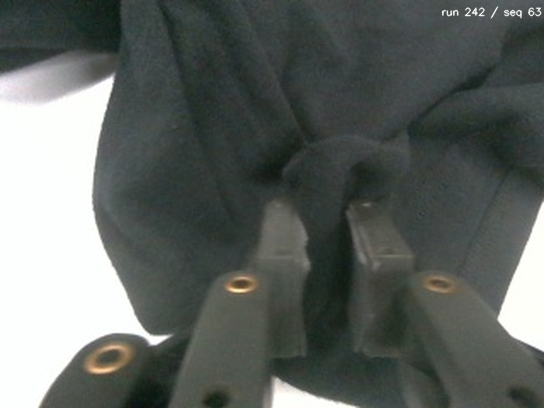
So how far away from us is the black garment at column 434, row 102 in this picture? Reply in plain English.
I'd say 13.9 cm.
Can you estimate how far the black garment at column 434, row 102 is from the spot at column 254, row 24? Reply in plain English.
I'd say 7.3 cm.
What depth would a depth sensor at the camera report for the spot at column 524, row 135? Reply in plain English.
Its depth is about 13.3 cm.
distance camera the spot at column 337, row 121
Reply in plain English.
Its depth is about 12.8 cm.
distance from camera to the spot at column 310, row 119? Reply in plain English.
About 12.6 cm from the camera.
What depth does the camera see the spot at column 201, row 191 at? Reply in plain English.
The spot at column 201, row 191 sits about 11.0 cm away.
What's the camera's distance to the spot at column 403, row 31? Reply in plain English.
Approximately 14.6 cm.
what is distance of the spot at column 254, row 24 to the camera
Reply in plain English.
The camera is 12.9 cm from the spot at column 254, row 24.
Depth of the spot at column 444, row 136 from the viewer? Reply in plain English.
13.7 cm from the camera.
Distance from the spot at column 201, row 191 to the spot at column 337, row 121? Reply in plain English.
Roughly 5.3 cm in a straight line.
